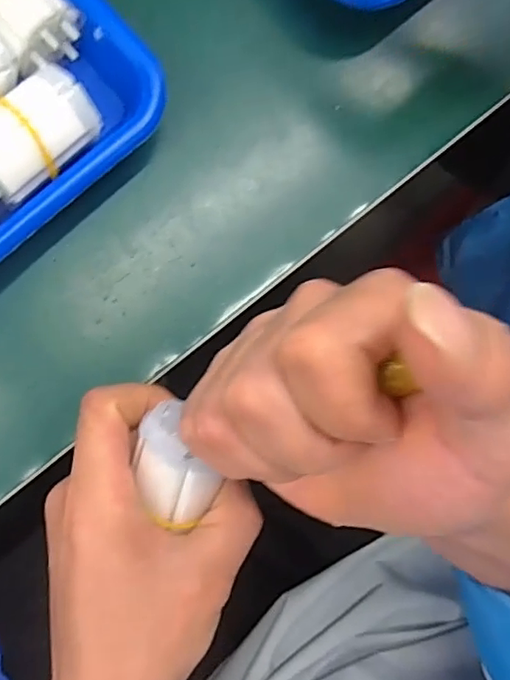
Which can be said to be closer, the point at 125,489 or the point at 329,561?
the point at 125,489

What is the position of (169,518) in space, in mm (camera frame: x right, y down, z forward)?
(-35, 71, 227)

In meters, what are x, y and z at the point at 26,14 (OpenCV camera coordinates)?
(-0.103, -0.146, 0.245)

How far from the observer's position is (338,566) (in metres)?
0.400

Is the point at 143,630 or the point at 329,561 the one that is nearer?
the point at 143,630

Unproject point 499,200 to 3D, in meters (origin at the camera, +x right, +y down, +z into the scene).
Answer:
(0.245, -0.144, 0.627)

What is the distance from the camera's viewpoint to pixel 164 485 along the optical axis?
22.4 cm

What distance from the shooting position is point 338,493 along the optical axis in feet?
0.671

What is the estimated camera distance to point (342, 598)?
0.381 meters

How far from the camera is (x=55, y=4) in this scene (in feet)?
0.812

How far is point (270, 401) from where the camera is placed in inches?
6.19

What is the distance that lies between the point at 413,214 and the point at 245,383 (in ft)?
3.075

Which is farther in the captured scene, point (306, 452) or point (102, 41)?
point (102, 41)

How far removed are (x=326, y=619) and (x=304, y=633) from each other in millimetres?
17

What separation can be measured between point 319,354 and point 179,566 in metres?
0.115

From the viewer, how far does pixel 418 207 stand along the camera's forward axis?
1019mm

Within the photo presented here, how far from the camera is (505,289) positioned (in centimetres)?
70.3

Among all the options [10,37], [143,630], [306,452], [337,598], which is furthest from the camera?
[337,598]

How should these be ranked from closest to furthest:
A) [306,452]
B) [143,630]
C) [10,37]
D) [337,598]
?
1. [306,452]
2. [143,630]
3. [10,37]
4. [337,598]

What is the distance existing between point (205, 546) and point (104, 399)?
69 mm

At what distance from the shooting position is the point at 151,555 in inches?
8.35

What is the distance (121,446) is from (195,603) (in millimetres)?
64

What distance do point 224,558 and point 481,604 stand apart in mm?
156
